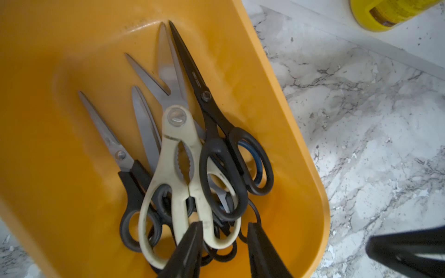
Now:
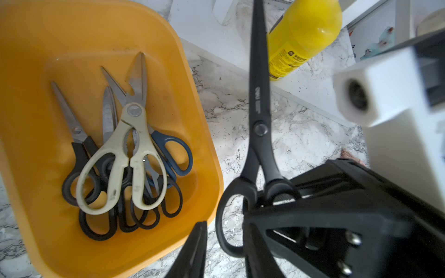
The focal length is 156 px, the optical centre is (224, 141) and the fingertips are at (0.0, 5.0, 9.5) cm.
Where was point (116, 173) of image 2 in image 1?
[178, 210]
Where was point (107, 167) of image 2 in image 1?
[163, 197]
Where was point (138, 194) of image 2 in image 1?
[208, 232]
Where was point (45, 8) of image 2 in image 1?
out of view
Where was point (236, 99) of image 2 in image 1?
[315, 70]
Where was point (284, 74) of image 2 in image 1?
[413, 15]
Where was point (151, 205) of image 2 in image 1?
[227, 241]
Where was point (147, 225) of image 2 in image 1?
[223, 255]
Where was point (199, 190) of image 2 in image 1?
[277, 200]
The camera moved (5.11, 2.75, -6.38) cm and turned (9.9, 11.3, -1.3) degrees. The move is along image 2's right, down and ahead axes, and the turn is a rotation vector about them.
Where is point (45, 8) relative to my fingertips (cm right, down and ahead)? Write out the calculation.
Same point in image 1: out of view, so can't triangulate
Depth by eye ~ 14.3 cm
Right of the camera ~ -16.4 cm
Down from the camera ~ -11.4 cm
Offset = (right, down, depth) - fingertips = (-16.4, -11.4, 14.3) - (0.0, 5.0, 9.5) = (-16.4, -16.4, 4.8) cm
Would closing now pinch that exact spot? no
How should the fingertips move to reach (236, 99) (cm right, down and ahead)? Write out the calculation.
Same point in image 1: (315, 70)
Lens distortion: small
Corrected for the turn = (315, 70) rotated by (-9.9, -11.3, 1.3) degrees = (275, 106)
Parallax in x = 275 - 236 = 39 px
Pixels from centre = 275 - 224 = 51 px
Depth = (focal length * move right - pixels from centre * move ahead) / parallax = (156 * 5.11 - 51 * (-6.38)) / 39 = (797.16 - (-325.38)) / 39 = 1122.54 / 39 = 28.8 cm
Right of the camera ~ 2.1 cm
Down from the camera ~ -7.2 cm
Offset = (right, down, depth) - fingertips = (2.1, -7.2, 28.8) - (0.0, 5.0, 9.5) = (2.1, -12.2, 19.3) cm
Would closing now pinch that exact spot? no
